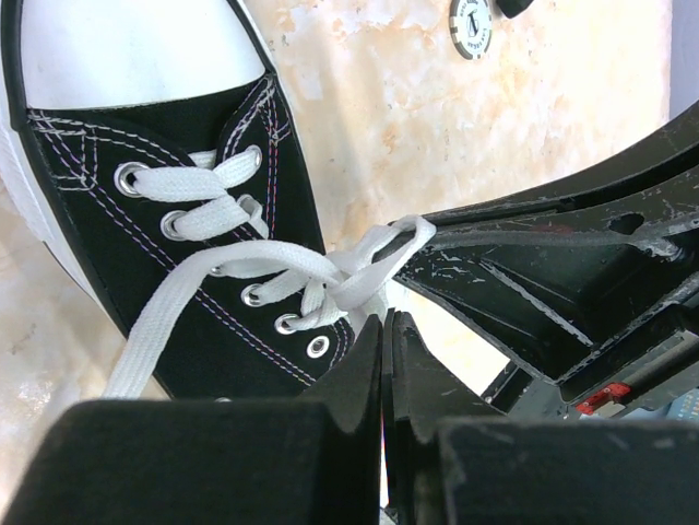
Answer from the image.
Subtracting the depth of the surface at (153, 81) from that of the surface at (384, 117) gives 114 millimetres.
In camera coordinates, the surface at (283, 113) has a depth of 170 millimetres.
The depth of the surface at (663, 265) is 134 millimetres.
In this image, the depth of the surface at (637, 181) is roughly 136 millimetres.
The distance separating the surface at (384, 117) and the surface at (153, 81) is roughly 137 millimetres.
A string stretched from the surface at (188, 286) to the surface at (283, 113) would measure 69 millimetres.
